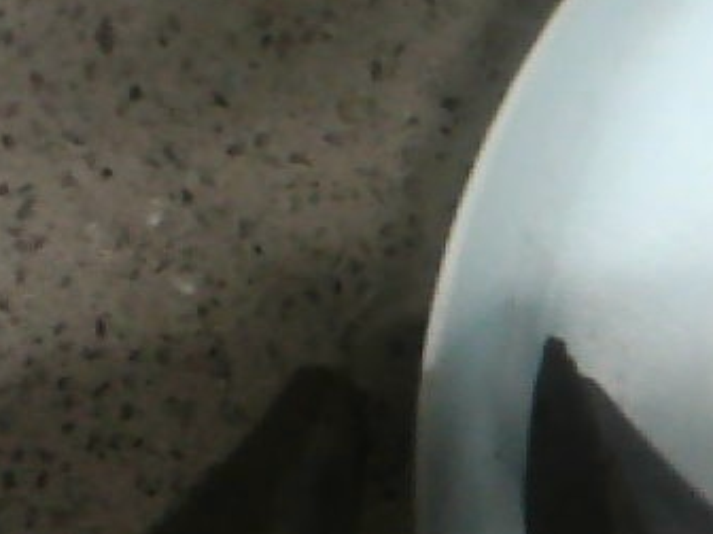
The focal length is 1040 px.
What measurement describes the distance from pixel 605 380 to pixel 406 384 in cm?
2.5

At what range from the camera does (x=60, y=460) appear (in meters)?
0.130

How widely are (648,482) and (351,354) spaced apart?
4.5cm

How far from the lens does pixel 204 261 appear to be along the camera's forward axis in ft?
0.425

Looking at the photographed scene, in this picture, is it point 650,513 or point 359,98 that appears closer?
point 650,513

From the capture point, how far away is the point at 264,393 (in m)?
0.130

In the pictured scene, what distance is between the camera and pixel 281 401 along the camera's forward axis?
0.115 m

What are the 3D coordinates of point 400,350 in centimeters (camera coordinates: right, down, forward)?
(0.5, 1.0, 13.0)

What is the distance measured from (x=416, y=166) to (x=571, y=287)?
0.97 inches

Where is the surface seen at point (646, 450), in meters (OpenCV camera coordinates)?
(0.029, 0.018, 0.102)

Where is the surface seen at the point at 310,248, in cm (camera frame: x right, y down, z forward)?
(-0.6, -0.2, 13.0)

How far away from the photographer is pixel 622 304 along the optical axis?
0.130 metres

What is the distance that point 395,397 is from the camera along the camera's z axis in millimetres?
130

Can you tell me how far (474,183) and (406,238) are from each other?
0.013 meters

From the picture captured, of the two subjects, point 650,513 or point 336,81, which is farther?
point 336,81

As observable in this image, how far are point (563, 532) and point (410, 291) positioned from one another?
0.117 feet

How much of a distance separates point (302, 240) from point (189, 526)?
0.049m

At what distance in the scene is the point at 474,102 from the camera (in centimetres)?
12.9

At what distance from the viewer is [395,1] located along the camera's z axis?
12.9 centimetres

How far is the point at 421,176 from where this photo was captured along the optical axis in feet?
0.425

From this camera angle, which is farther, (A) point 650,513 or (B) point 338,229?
(B) point 338,229
